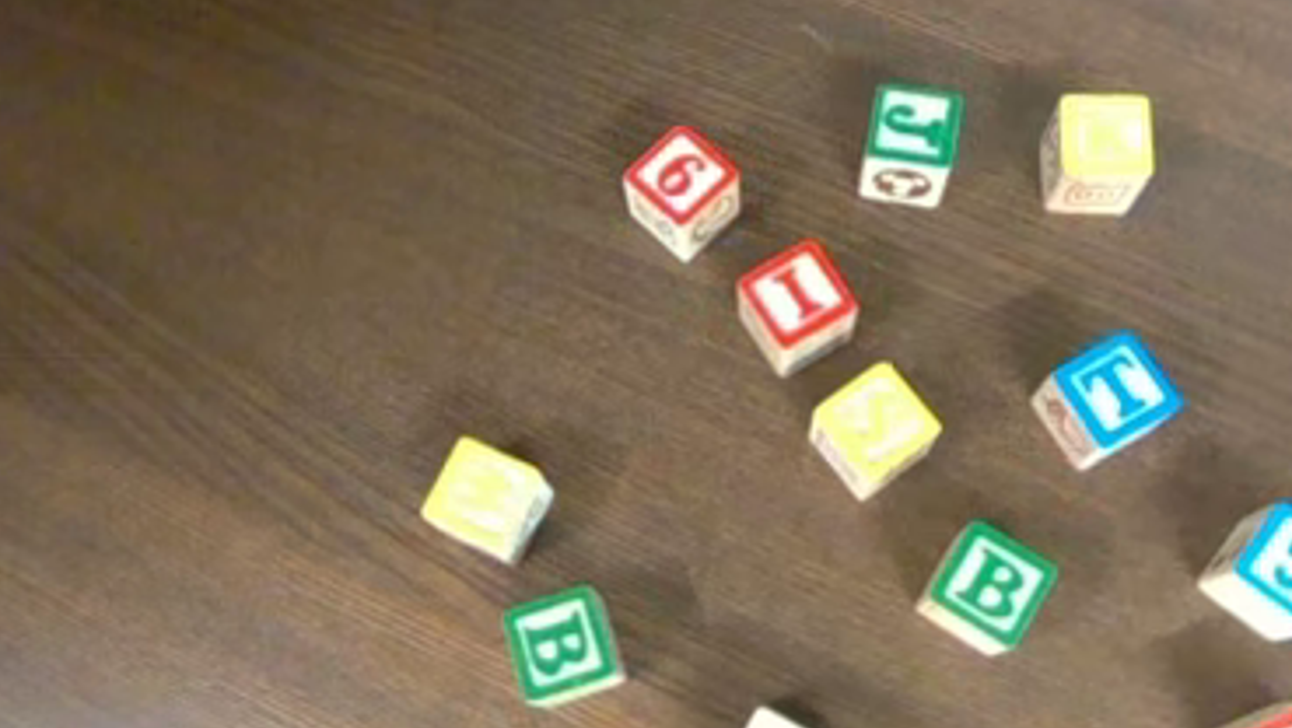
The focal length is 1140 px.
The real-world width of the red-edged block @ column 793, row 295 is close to 36 millimeters.
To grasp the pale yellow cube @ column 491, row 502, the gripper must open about 36 millimeters.
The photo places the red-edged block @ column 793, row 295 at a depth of 384 millimeters.
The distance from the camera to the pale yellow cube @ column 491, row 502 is 371 millimeters.
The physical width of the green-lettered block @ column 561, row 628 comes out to 32 millimeters.
